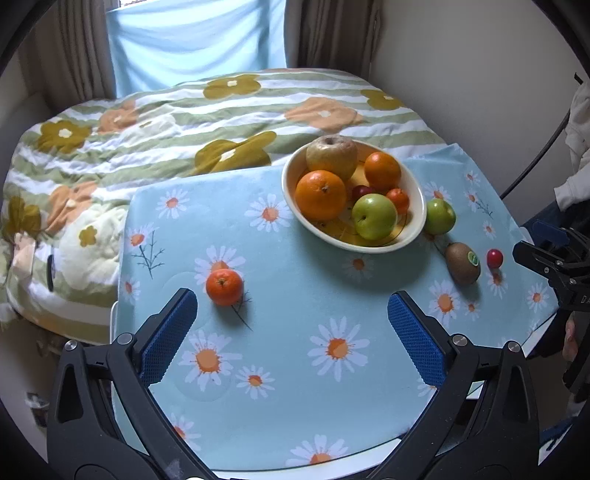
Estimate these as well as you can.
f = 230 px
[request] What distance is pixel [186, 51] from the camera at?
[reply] 955mm
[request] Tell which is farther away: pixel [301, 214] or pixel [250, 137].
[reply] pixel [250, 137]
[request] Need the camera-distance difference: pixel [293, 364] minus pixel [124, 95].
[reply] -790mm
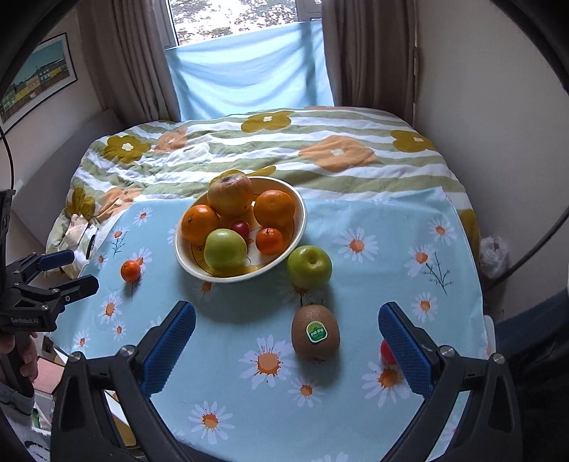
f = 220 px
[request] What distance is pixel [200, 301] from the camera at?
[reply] 269mm
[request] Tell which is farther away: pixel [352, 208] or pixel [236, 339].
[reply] pixel [352, 208]
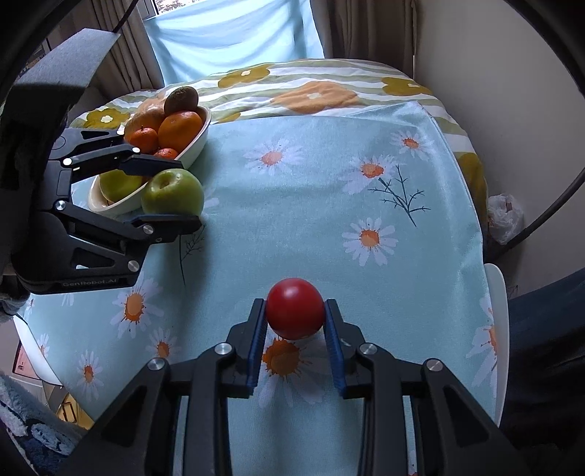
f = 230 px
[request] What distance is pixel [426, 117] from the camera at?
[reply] 207mm
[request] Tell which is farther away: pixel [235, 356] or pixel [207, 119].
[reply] pixel [207, 119]
